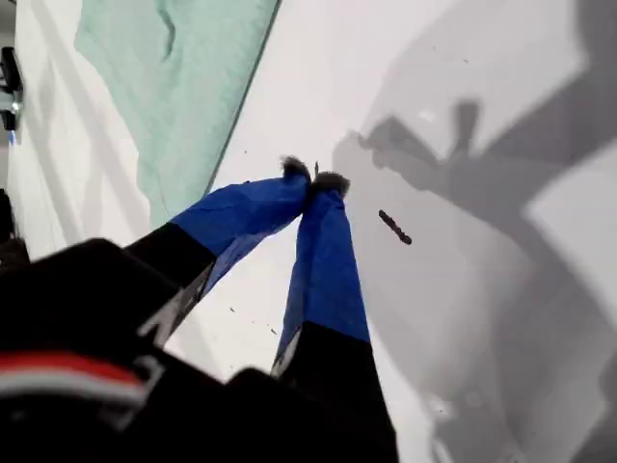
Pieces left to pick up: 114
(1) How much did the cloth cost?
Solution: Can't tell from the photo.
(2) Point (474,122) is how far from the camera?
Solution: 126 mm
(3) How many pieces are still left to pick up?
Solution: 114 pieces
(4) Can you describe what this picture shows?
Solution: A gripper with blue-covered, dark-tipped fingers reaches over a white surface scattered with small dark bits, with a pale green cloth nearby.
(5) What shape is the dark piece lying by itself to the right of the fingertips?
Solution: It is a thin, slightly uneven stick shape.
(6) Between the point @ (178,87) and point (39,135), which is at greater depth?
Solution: point (39,135)
